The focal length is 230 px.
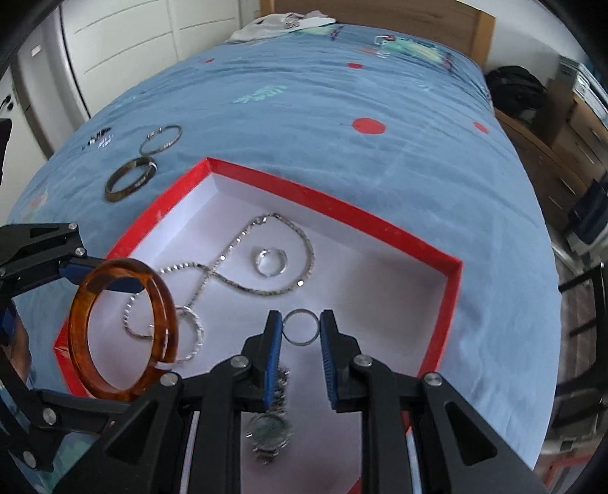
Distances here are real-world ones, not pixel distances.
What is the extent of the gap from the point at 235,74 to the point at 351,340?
1.922ft

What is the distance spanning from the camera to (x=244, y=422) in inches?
4.08

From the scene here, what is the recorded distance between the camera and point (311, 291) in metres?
0.147

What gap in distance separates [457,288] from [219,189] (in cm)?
19.6

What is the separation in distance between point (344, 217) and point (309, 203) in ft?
0.085

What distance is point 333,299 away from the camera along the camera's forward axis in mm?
143

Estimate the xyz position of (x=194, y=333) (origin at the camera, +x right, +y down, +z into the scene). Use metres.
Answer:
(-0.068, 0.050, 0.134)

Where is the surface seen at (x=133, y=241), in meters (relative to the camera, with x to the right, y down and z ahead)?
(-0.124, -0.011, 0.140)

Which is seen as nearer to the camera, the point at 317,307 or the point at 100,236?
the point at 317,307

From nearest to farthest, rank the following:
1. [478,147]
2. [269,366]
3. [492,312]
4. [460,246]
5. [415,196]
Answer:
[269,366], [492,312], [460,246], [415,196], [478,147]

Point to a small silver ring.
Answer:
(301, 327)

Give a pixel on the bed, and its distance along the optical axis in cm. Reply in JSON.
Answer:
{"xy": [342, 95], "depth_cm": 31.7}

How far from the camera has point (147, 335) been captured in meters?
0.132

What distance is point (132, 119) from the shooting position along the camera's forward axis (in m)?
0.331

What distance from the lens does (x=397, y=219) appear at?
16.9 centimetres

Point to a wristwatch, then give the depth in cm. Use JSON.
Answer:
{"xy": [268, 437], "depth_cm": 9.6}

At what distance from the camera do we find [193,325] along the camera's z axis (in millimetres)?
137

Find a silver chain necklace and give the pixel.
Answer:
(243, 274)

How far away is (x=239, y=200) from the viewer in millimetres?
190

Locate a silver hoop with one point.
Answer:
(271, 262)

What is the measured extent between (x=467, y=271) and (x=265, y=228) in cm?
16.0

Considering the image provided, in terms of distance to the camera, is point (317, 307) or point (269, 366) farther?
point (317, 307)
